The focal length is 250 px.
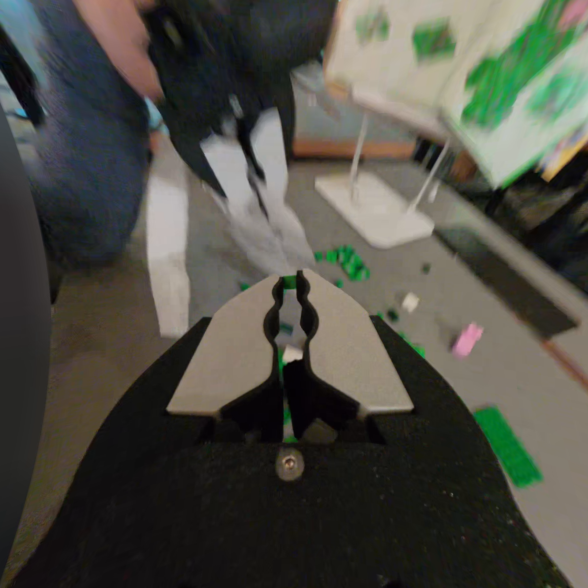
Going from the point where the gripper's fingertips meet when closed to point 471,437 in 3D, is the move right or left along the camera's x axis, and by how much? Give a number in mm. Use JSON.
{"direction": "right", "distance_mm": 43}

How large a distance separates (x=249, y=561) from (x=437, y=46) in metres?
0.506

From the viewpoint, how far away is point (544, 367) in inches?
12.65

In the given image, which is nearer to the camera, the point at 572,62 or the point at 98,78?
the point at 98,78

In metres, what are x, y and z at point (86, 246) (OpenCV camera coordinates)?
(-0.225, -0.052, 0.268)

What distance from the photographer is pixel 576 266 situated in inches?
57.68

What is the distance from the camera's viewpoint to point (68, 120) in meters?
0.187

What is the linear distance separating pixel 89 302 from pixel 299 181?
0.429 m

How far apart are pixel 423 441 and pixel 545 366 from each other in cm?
40.4

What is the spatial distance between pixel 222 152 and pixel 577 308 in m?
0.580

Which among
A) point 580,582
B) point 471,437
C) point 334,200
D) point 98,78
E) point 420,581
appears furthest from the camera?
point 334,200

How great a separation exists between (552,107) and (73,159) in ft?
1.642

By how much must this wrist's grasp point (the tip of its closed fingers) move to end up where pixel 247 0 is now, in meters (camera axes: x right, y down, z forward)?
(-0.012, -0.076, -0.072)

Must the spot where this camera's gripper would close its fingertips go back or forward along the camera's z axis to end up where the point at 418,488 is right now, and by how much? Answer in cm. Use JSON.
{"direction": "back", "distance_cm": 9.8}

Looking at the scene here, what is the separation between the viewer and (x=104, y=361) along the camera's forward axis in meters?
0.241

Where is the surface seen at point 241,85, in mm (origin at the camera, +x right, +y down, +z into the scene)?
(-33, -129, 152)

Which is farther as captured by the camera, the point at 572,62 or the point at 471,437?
the point at 572,62

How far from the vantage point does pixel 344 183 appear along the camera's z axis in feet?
1.787

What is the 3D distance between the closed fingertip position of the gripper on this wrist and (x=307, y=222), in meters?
0.317

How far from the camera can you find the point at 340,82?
40.0 centimetres

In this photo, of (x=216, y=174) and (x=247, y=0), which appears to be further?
(x=216, y=174)

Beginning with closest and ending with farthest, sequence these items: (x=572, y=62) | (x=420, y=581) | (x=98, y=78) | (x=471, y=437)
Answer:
(x=420, y=581) → (x=471, y=437) → (x=98, y=78) → (x=572, y=62)

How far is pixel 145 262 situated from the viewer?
0.325 m

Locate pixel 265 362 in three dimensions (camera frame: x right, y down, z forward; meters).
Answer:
(-0.009, 0.021, 0.076)

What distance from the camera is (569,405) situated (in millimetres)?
291

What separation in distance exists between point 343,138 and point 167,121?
549 mm

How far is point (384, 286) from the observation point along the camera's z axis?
1.207 ft
